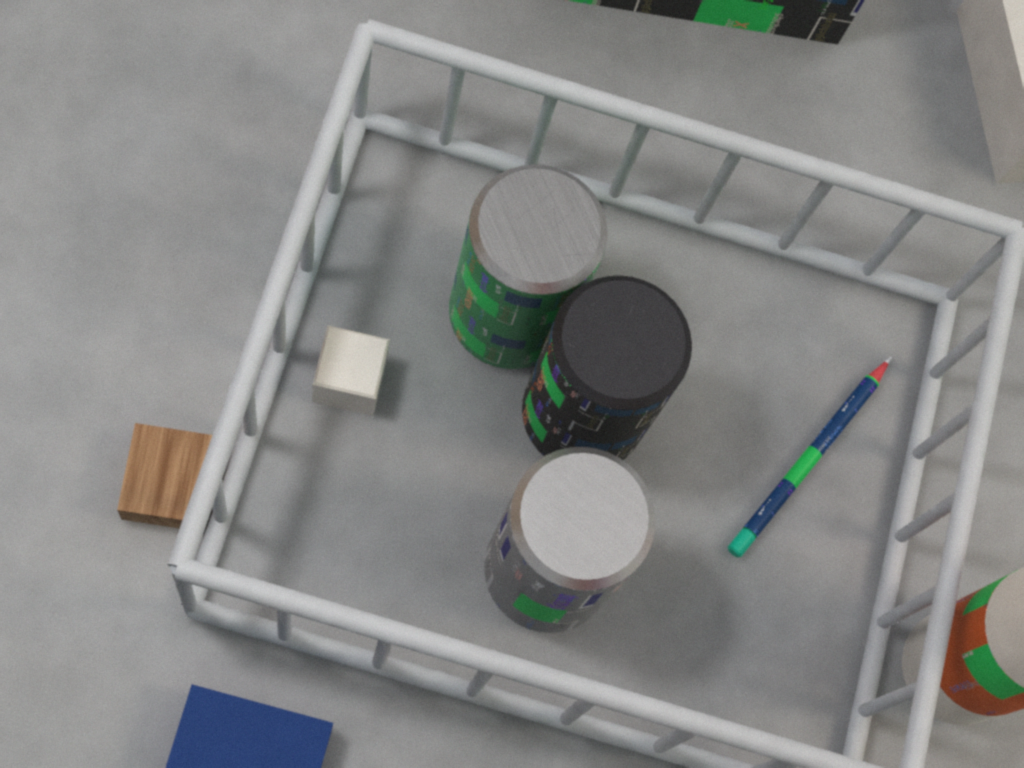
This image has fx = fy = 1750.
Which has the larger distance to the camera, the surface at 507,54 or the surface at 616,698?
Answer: The surface at 507,54.
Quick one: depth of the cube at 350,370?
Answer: 0.881 meters.
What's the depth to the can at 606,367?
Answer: 0.802 meters.
